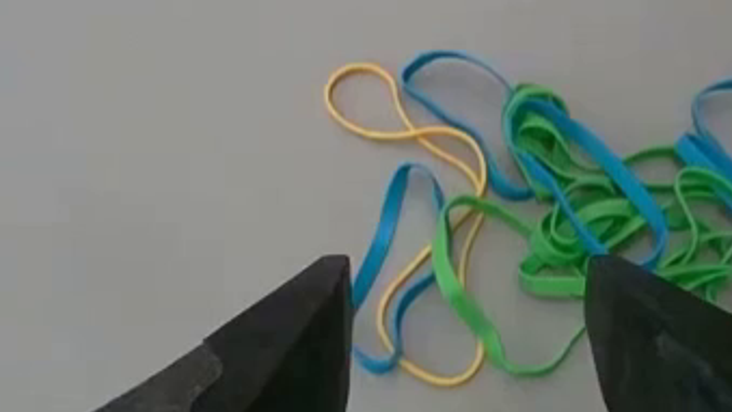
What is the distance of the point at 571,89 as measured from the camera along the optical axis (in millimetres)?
272

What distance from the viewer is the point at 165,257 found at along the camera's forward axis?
0.254m

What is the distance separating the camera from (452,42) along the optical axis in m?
0.287

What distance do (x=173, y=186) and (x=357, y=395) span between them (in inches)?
4.15

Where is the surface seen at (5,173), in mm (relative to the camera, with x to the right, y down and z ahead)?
(-139, -13, 276)

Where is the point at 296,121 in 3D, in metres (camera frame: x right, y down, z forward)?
(-0.027, -0.033, 0.276)

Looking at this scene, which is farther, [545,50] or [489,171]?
[545,50]

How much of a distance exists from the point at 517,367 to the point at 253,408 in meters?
0.172

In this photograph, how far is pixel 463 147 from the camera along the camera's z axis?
264 millimetres

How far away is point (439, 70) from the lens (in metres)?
0.282

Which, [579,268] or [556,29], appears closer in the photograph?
[579,268]

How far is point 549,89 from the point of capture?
26.4 centimetres

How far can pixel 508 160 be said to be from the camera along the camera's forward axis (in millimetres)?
260

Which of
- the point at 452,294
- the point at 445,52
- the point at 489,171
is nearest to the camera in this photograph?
the point at 452,294

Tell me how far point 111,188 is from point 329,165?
8.3 centimetres

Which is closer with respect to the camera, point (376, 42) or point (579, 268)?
point (579, 268)

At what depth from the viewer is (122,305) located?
0.812 feet

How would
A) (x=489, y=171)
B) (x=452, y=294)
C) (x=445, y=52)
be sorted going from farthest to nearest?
(x=445, y=52), (x=489, y=171), (x=452, y=294)

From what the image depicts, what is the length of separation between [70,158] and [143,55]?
54 mm

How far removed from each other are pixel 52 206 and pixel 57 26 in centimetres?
9.0

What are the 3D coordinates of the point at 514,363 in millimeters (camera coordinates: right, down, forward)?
(48, 51, 226)

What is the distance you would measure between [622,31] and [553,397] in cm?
15.5

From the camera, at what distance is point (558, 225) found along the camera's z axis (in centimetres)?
24.0
